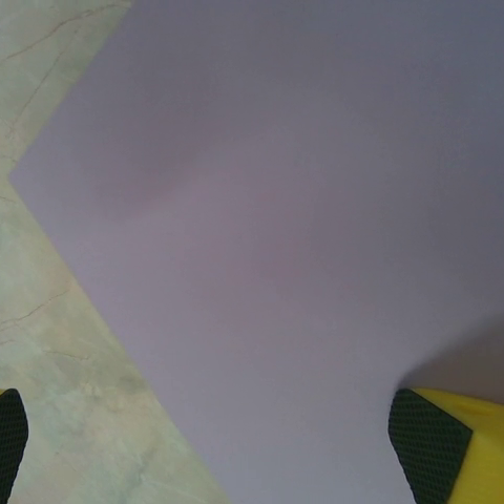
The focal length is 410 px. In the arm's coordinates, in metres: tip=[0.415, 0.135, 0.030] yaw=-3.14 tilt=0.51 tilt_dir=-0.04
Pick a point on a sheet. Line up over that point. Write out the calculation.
Sheet: pixel (294, 209)
Going straight down, the gripper lands at: (247, 357)
Error right in the picture ≈ 0.009 m
Error up in the picture ≈ 0.043 m
Picture right, in the arm's axes = (cos(yaw), sin(yaw)) = (cos(-3.14), sin(-3.14)) = (-1.000, -0.002)
Picture up, in the arm's axes = (-sin(yaw), cos(yaw)) = (0.002, -1.000)
Move = error right × picture right + error up × picture up = 0.009 × (-1.000, -0.002) + 0.043 × (0.002, -1.000) = (-0.009, -0.043) m
Target = tip + move = (0.415, 0.135) + (-0.009, -0.043) = (0.406, 0.092) m
Distance to move = √((-0.009)² + (-0.043)²) = 0.044 m
Lined up already (within 0.02 m)? 0.044 ≥ 0.02, so no
